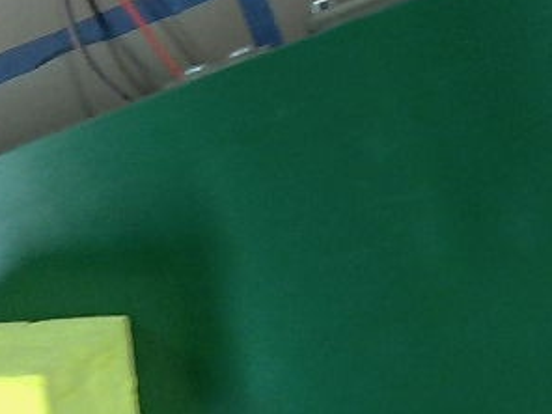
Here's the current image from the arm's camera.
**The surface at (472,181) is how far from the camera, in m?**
0.24 m

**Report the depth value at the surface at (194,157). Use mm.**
246 mm

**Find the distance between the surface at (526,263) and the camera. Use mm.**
235 mm

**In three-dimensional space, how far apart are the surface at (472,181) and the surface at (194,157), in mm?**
78 mm

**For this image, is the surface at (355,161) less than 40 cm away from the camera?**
Yes

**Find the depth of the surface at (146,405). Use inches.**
10 in

